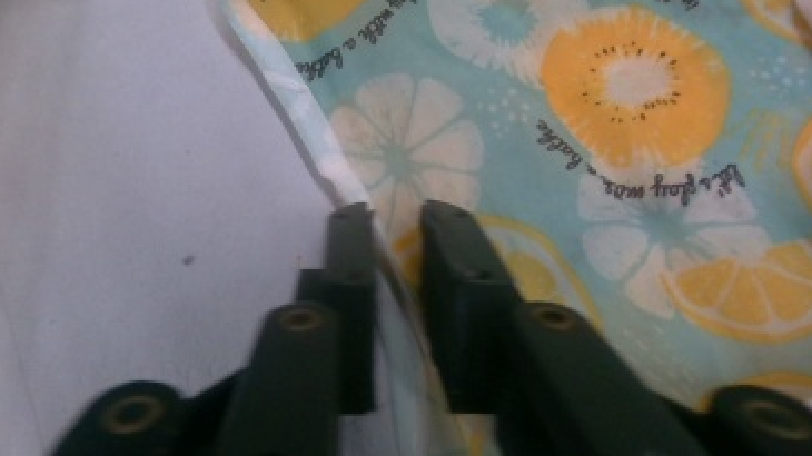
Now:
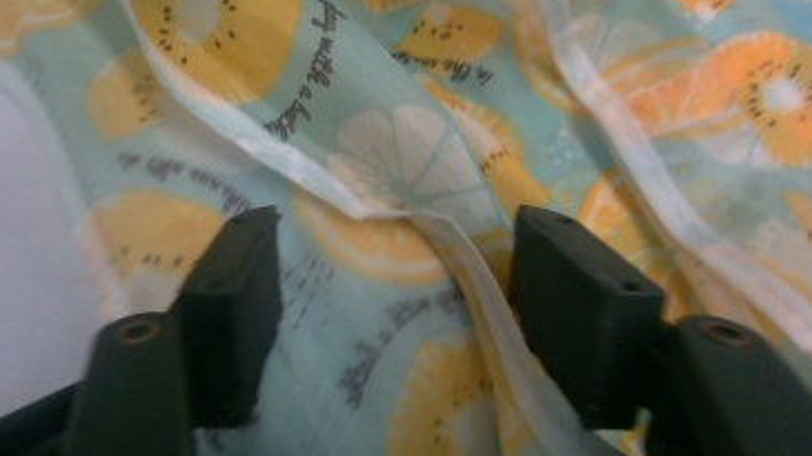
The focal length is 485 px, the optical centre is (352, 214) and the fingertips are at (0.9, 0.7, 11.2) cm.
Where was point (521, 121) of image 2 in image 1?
[736, 45]
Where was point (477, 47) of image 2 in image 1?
out of view
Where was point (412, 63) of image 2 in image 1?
out of view
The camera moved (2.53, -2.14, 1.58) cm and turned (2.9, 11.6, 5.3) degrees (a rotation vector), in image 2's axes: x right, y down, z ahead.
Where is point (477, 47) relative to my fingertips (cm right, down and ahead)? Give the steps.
Same point in image 1: out of view, so can't triangulate
Depth by eye ~ 13.5 cm
Right of the camera = (x - centre x) * depth / focal length = (477 - 352) * 13.5 / 485 = 3.5 cm
Down from the camera = (y - centre y) * depth / focal length = (47 - 214) * 13.5 / 485 = -4.6 cm
Offset = (right, down, depth) - fingertips = (3.5, -4.6, 13.5) - (0.9, 0.7, 11.2) = (2.6, -5.3, 2.3) cm
Between the fingers? no
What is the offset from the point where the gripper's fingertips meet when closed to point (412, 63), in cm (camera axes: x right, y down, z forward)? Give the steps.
Same point in image 1: out of view, so can't triangulate
Depth by eye ~ 13.1 cm
Right of the camera = (x - centre x) * depth / focal length = (412 - 352) * 13.1 / 485 = 1.6 cm
Down from the camera = (y - centre y) * depth / focal length = (63 - 214) * 13.1 / 485 = -4.1 cm
Offset = (right, down, depth) - fingertips = (1.6, -4.1, 13.1) - (0.9, 0.7, 11.2) = (0.7, -4.8, 1.9) cm
Between the fingers? no
